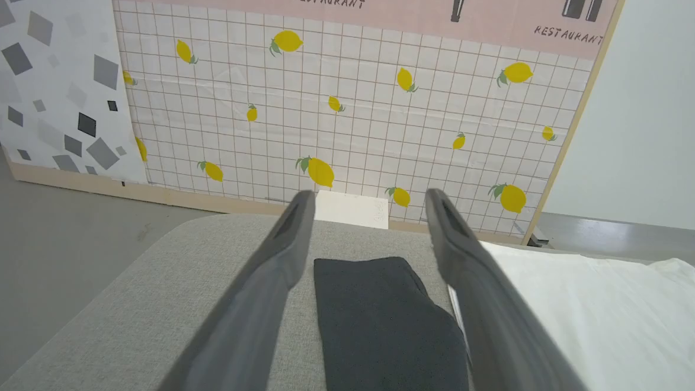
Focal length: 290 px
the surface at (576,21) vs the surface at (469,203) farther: surface at (469,203)
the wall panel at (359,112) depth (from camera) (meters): 0.795
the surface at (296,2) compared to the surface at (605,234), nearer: surface at (296,2)
